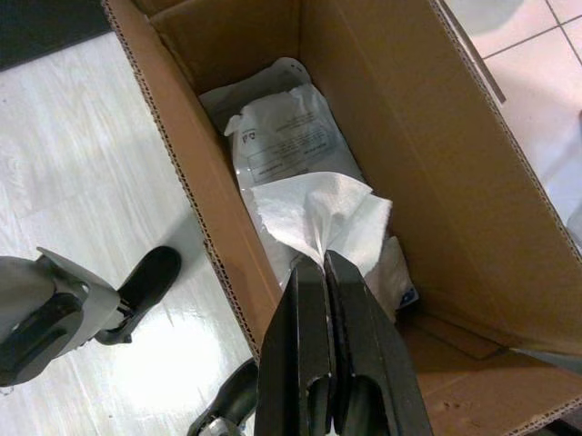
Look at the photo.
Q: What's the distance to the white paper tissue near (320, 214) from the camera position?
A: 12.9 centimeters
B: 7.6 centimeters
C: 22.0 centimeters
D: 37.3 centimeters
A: A
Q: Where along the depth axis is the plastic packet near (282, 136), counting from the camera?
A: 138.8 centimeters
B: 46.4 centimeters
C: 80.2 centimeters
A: B
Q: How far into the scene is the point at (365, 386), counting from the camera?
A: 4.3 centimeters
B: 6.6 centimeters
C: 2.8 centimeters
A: B
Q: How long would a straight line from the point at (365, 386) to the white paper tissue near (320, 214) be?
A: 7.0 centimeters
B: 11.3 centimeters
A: A
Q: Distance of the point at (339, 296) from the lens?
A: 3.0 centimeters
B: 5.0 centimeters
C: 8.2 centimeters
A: C
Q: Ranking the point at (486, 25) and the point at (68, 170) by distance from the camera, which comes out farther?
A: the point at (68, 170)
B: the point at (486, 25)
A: B
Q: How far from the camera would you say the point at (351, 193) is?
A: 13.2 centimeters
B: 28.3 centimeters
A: A
